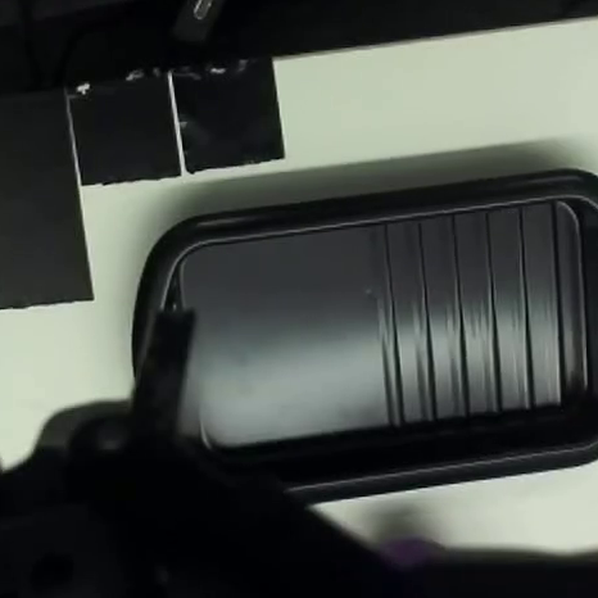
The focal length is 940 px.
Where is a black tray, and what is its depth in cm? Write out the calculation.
Location: (381, 304)
Edge pixels: (377, 193), (415, 485)
Size in the image = √((415 − 377)² + (485 − 193)²) = 294 px
Physical size ≈ 15.3 cm
Distance from the camera = focal length × physical size / size in the image = 940 × 15.3 / 294 = 48.9 cm
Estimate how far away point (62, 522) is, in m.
0.11
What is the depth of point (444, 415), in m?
0.50
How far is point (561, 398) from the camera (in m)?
0.50
